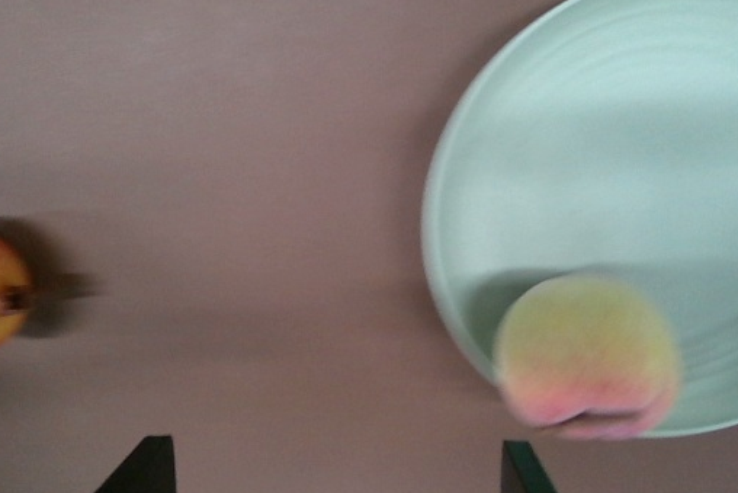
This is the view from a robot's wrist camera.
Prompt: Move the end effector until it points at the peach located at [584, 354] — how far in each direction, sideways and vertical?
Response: Right 9.6 cm, then up 0.7 cm.

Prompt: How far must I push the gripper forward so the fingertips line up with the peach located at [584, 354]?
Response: Roughly 6.9 cm.

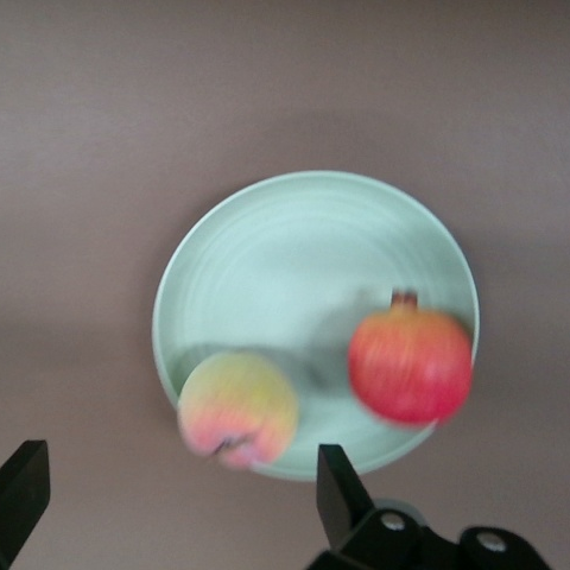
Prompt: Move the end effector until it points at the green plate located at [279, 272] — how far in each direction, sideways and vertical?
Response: Right 5.7 cm, then up 5.0 cm.

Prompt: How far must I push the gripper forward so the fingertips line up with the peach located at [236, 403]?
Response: Roughly 12.2 cm.

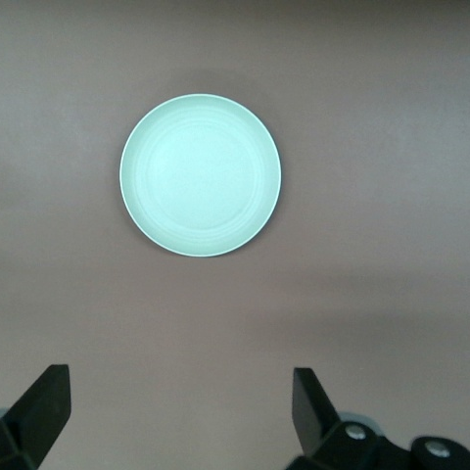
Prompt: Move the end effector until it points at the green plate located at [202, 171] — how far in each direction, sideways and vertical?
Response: Right 0.3 cm, then up 10.8 cm.

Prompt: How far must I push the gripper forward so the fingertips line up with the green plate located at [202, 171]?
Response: Roughly 40.1 cm.

